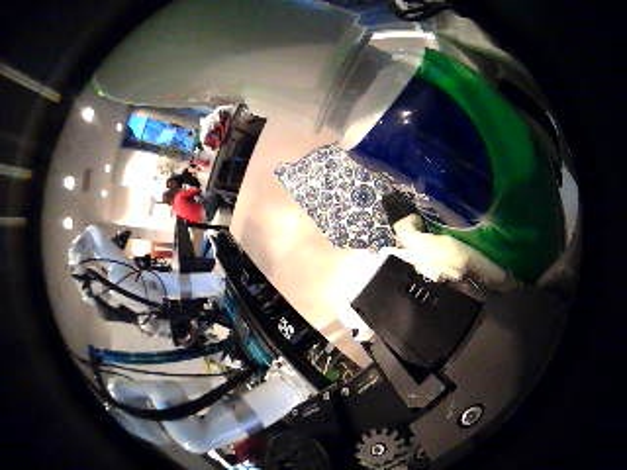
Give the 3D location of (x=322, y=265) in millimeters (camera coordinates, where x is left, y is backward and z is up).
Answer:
(-22, -313, -71)

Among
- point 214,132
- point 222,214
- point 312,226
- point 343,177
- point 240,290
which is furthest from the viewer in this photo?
point 222,214

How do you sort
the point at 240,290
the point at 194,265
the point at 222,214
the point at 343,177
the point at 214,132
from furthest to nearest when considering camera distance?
the point at 222,214 → the point at 214,132 → the point at 194,265 → the point at 240,290 → the point at 343,177

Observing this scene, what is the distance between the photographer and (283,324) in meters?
0.359

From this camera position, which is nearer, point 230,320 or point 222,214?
point 230,320

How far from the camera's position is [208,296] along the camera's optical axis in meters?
0.477

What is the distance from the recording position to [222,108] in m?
1.089

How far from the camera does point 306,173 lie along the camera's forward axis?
326 mm

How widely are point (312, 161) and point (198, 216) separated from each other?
82.34 inches

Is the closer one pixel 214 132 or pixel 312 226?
pixel 312 226

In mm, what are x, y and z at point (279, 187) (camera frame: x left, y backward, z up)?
(99, -437, 138)

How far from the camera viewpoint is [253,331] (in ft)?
1.193

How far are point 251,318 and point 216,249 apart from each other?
2.240 feet

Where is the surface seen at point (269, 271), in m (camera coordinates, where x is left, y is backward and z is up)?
(0.125, -0.425, -0.116)

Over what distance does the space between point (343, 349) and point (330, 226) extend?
0.845ft

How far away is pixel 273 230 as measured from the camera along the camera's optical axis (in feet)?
1.411

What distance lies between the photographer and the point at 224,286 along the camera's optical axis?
0.504 metres

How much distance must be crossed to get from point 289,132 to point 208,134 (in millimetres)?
1312

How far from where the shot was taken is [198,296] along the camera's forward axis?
0.446 meters

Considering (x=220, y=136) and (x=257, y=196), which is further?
(x=220, y=136)

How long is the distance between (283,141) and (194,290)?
0.614 meters

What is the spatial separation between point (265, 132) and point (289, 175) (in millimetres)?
374

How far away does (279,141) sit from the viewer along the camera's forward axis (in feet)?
1.538
